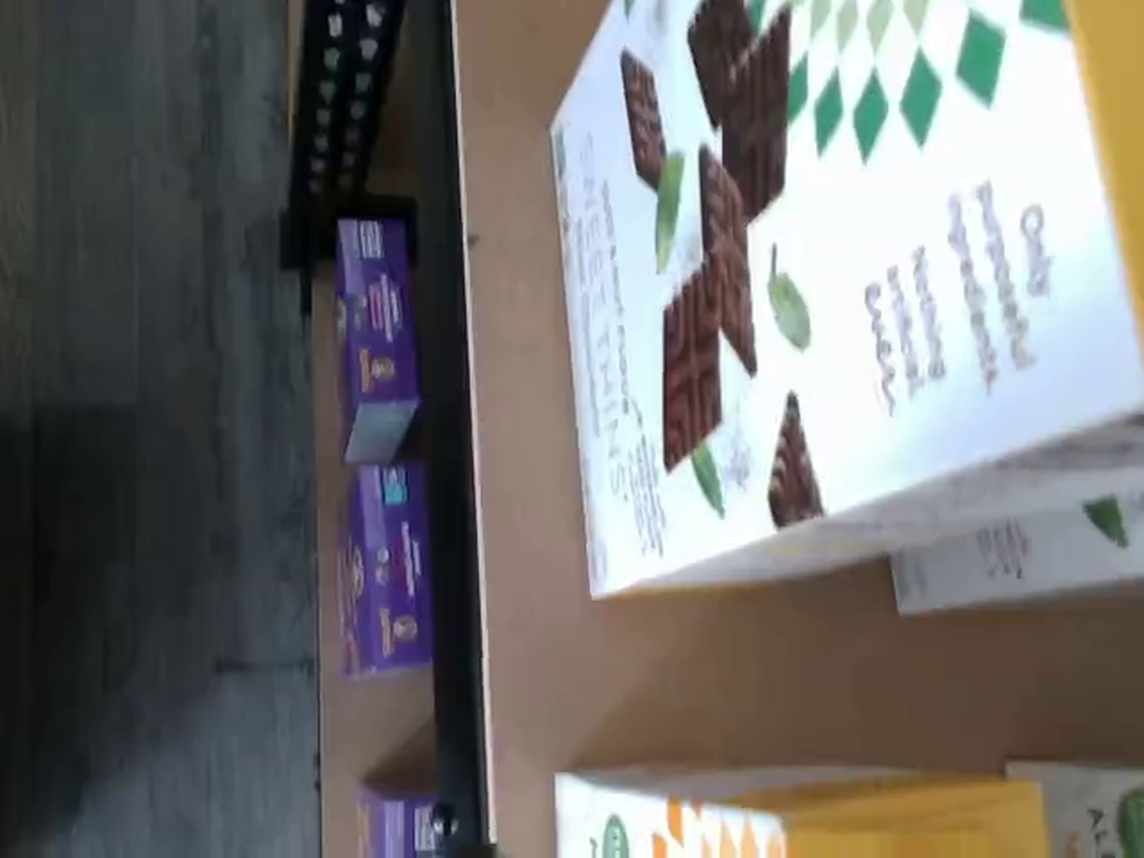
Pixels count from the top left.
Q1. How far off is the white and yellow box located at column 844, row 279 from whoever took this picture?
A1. Its depth is about 16.3 centimetres.

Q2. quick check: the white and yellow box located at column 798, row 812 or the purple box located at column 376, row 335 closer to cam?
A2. The white and yellow box is nearer the lens.

